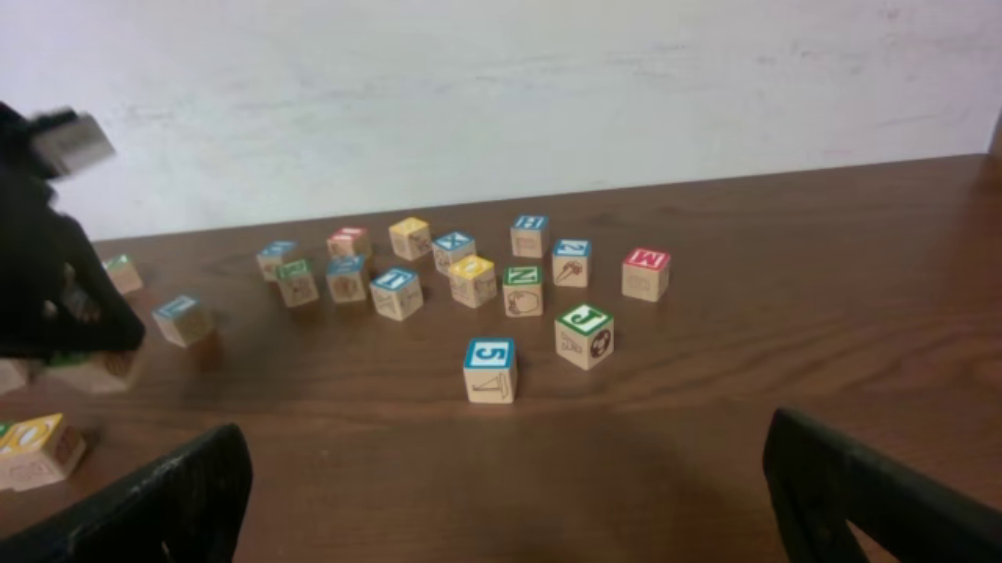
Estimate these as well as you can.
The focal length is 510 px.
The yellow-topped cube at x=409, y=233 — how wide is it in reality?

The yellow-topped cube at x=409, y=233 has a width of 3.9 cm.

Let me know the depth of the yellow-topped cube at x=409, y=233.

From where the picture was taken, the yellow-topped cube at x=409, y=233 is about 49.7 cm away.

